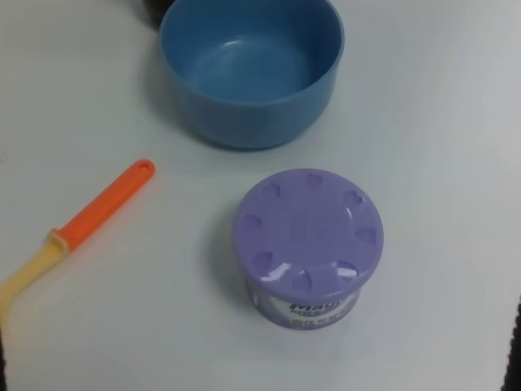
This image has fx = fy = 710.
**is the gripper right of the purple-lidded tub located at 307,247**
No.

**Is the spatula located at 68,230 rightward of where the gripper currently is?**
No.

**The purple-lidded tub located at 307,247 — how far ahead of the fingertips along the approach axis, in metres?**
0.209 m.

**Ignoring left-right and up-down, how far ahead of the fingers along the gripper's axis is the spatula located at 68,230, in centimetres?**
26.8 cm.

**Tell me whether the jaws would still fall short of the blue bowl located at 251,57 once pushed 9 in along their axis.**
Yes.

